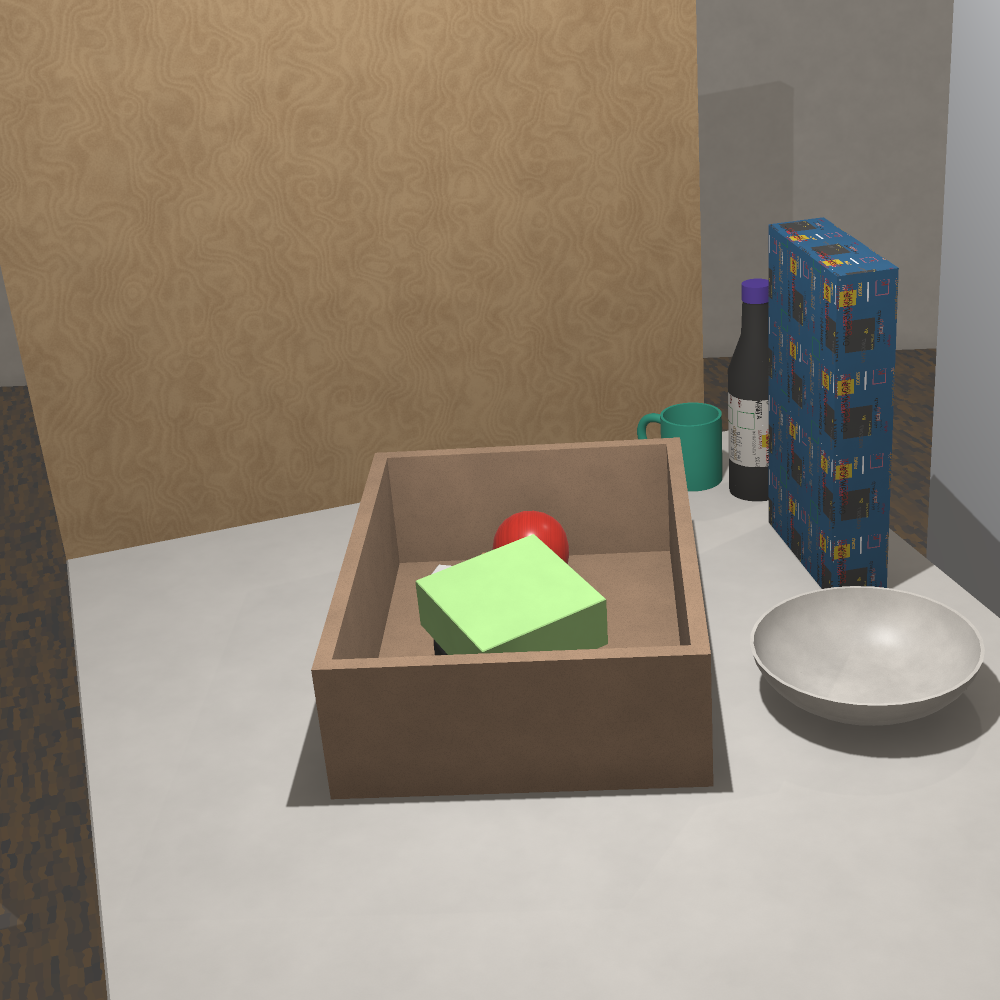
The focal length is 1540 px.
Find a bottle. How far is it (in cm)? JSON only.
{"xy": [750, 398], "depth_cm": 158.1}
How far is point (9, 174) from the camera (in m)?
1.649
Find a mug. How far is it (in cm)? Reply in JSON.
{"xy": [694, 439], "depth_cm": 163.7}
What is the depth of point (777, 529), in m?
1.558
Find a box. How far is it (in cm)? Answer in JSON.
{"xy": [512, 603], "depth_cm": 123.4}
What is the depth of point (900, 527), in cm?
345.8
